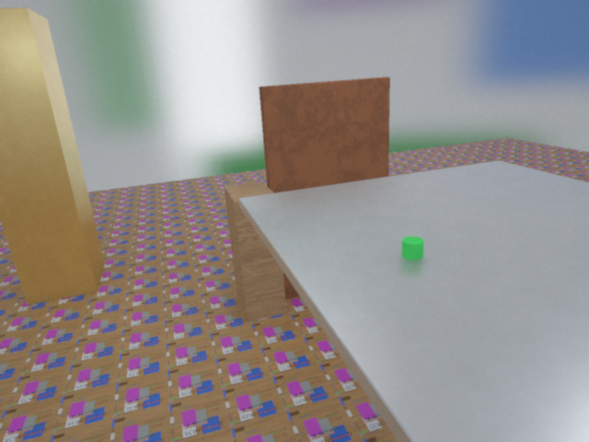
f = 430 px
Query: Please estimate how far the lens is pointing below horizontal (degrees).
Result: 20
